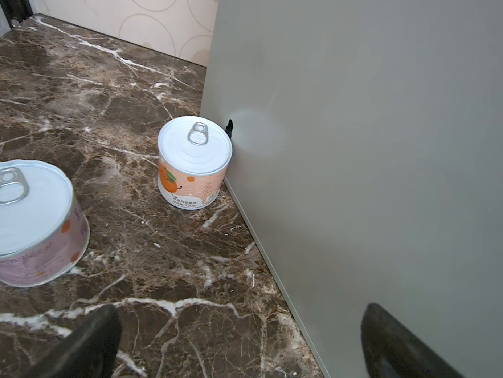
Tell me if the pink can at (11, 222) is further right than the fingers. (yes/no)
no
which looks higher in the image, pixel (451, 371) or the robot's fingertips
the robot's fingertips
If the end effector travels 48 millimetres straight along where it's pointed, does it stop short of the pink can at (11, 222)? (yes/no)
yes
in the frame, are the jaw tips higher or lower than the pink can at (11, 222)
lower
